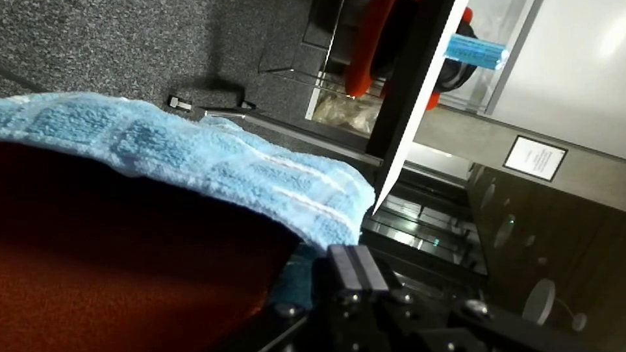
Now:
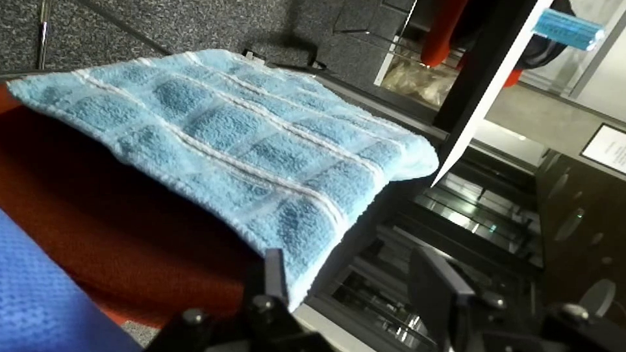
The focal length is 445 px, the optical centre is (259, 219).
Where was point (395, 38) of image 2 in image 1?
[319, 74]
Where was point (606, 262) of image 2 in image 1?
[542, 262]
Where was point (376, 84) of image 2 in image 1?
[308, 118]
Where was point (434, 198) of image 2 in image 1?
[378, 220]
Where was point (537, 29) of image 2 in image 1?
[448, 54]
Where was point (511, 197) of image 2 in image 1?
[448, 211]
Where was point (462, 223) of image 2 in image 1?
[407, 241]
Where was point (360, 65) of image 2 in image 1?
[290, 101]
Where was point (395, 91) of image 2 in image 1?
[326, 123]
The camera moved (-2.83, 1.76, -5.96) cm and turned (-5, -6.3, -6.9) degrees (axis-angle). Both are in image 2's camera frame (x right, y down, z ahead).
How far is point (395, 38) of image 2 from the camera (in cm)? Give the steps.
In image 1: (319, 74)
Lens distortion: small
Without the rotation = (319, 74) rotated by (5, 6.3, 6.9) degrees = (393, 38)
Parallax in x = 393 − 395 = -2 px, too small to triangulate
Depth by eye ≈ 252.6 cm
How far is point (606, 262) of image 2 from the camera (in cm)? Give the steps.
In image 1: (542, 262)
Lens distortion: small
Without the rotation = (542, 262) rotated by (5, 6.3, 6.9) degrees = (608, 264)
Parallax in x = 608 − 606 = 2 px, too small to triangulate
Depth by eye ≈ 496.9 cm
